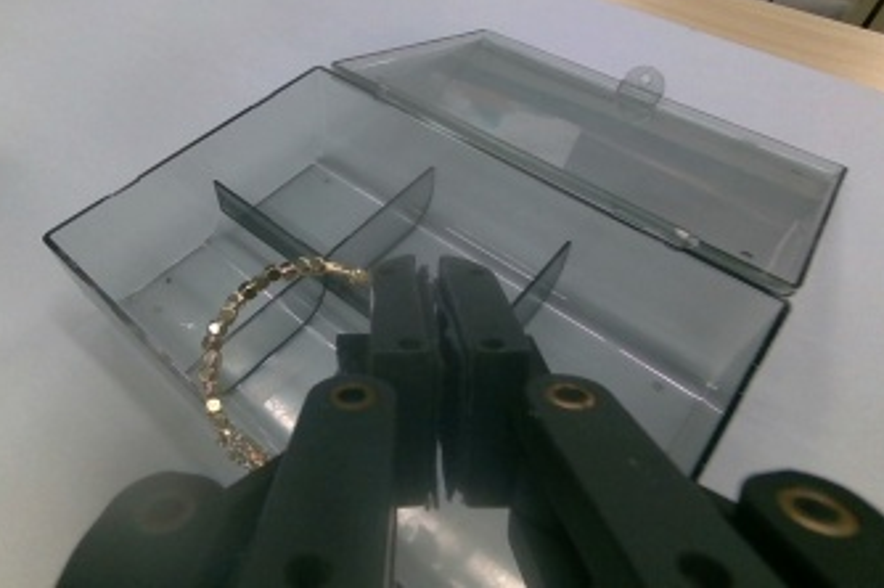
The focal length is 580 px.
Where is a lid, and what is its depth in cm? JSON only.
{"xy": [692, 178], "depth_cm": 24.3}
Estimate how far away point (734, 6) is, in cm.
37.1
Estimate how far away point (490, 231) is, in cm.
22.6
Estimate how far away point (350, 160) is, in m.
0.256
